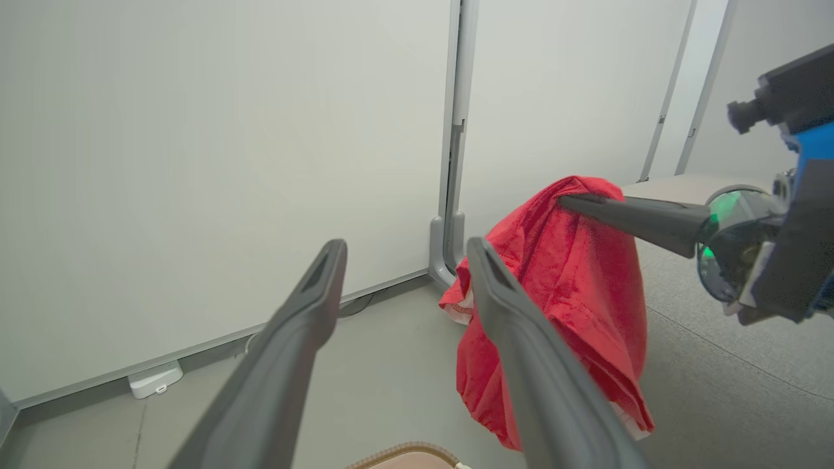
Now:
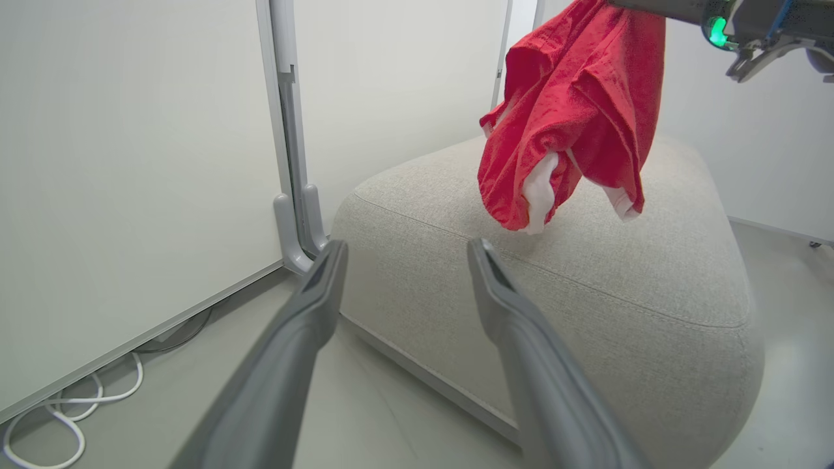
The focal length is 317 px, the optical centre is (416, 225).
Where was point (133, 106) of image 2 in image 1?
[362, 148]
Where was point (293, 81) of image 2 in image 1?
[462, 131]
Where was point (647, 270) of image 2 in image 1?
[763, 333]
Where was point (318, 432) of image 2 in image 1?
[439, 407]
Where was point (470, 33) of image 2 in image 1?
[628, 83]
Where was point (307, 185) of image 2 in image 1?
[457, 212]
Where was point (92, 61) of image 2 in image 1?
[347, 120]
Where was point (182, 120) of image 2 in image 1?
[387, 158]
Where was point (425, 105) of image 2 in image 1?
[571, 150]
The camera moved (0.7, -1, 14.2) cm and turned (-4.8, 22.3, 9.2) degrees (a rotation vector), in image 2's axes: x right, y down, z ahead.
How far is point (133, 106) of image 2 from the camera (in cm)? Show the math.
Match in image 1: (362, 148)
Lens distortion: too large to triangulate
Depth ≈ 43.4 cm
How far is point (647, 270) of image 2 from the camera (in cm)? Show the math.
Match in image 1: (763, 333)
Lens distortion: too large to triangulate
Depth ≈ 31.3 cm
